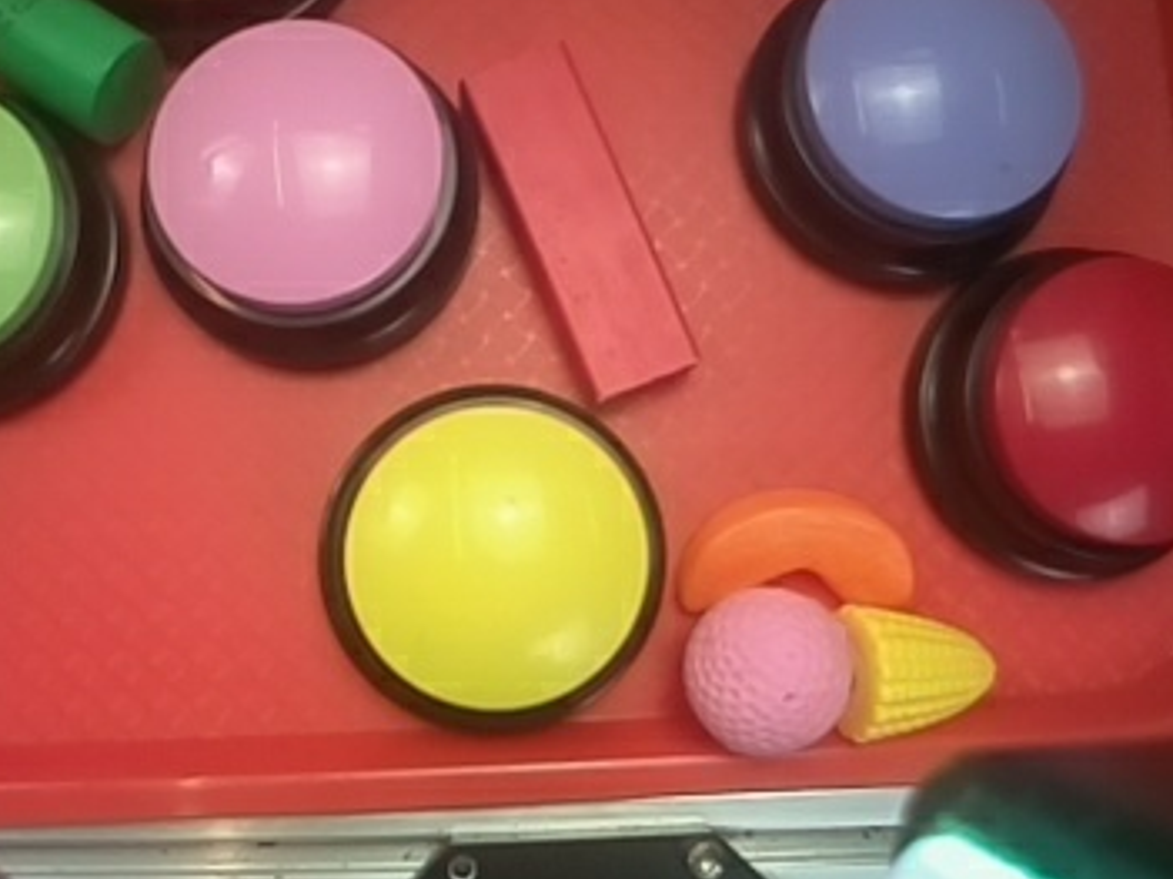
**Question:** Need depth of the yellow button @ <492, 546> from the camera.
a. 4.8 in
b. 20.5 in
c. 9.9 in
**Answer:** c

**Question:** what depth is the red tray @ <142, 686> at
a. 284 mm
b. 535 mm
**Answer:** a

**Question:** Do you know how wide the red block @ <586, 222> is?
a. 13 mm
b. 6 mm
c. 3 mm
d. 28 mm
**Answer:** d

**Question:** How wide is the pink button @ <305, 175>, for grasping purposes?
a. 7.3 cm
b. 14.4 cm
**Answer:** a

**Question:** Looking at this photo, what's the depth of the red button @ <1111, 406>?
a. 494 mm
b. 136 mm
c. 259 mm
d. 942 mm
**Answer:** c

